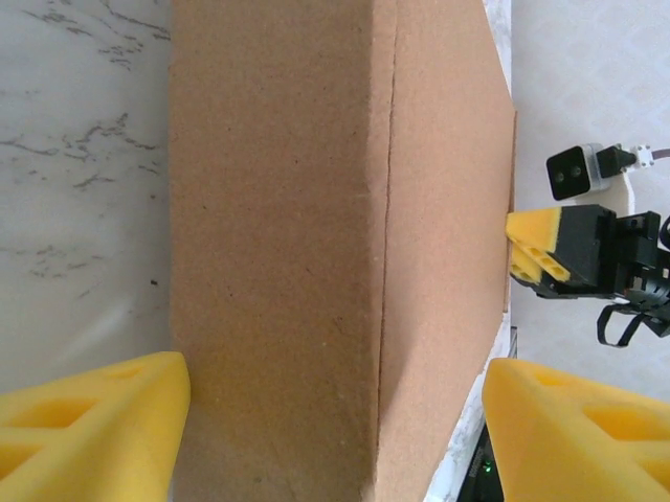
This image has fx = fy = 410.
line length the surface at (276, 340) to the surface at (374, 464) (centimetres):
3
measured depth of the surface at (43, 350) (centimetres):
9
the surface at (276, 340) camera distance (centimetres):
9
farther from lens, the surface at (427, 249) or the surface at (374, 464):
surface at (427, 249)
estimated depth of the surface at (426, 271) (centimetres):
11
